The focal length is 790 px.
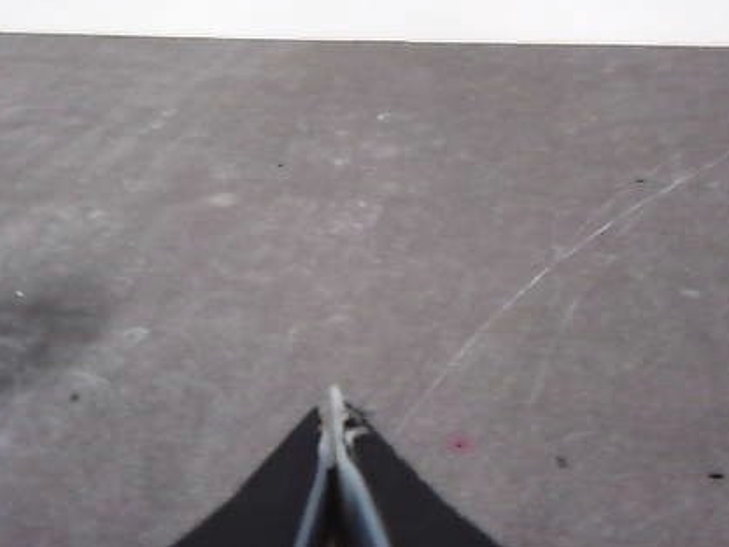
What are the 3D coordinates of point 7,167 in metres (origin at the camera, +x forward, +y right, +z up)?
(0.515, -0.235, 0.070)

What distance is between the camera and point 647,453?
29.1 cm

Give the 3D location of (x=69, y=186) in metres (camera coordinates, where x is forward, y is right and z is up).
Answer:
(0.488, -0.184, 0.054)

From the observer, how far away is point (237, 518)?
90mm

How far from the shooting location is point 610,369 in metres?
0.331

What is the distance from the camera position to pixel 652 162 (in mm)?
495

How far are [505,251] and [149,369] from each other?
189mm

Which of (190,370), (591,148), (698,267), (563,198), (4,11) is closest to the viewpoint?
(190,370)

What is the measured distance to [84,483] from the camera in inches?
11.17

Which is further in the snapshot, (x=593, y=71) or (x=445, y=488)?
(x=593, y=71)

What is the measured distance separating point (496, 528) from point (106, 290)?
22.7 cm

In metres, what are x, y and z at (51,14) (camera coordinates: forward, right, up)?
(0.752, -0.300, 0.249)

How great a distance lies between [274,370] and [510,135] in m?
0.279

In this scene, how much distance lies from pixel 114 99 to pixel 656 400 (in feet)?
1.549

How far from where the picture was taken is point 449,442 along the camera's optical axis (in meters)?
0.298

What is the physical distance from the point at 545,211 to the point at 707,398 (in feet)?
0.522

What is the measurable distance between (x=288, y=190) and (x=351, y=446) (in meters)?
0.378

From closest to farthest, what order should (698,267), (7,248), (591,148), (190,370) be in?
(190,370) < (698,267) < (7,248) < (591,148)

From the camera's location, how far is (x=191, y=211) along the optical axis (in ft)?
1.509

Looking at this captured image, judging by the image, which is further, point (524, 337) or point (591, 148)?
point (591, 148)

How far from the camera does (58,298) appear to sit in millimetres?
384

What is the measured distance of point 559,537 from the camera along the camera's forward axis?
10.28 inches

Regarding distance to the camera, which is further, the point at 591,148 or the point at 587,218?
the point at 591,148
